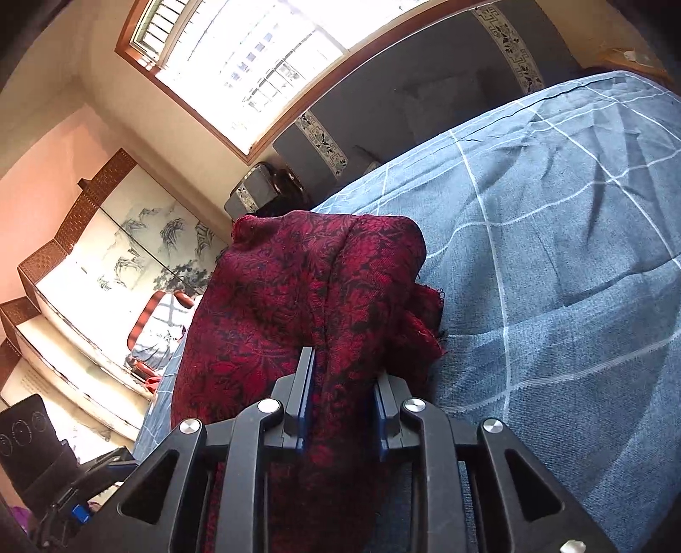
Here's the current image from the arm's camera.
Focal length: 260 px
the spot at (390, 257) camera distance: 0.133 m
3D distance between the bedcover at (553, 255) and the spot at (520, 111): 0.278 m
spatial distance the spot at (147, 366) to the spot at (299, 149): 1.700 m
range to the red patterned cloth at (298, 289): 0.164 m
